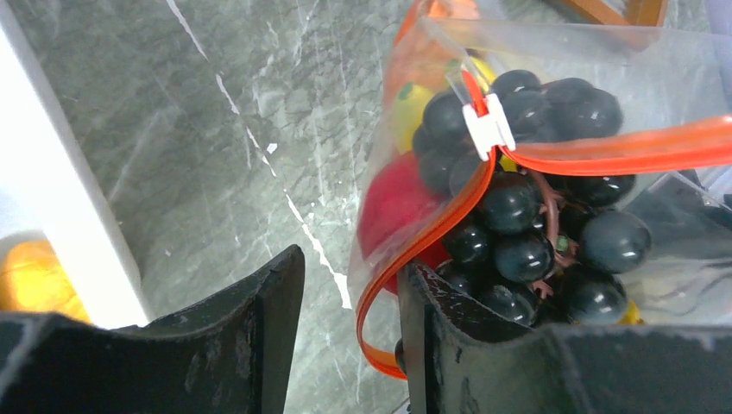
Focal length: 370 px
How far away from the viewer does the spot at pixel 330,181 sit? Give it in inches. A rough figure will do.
12 inches
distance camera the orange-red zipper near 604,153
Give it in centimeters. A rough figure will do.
10 centimeters
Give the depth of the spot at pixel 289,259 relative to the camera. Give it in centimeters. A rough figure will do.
12 centimeters
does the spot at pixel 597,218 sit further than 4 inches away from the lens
Yes
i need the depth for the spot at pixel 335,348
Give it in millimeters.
312 millimeters
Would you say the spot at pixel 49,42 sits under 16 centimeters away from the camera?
No
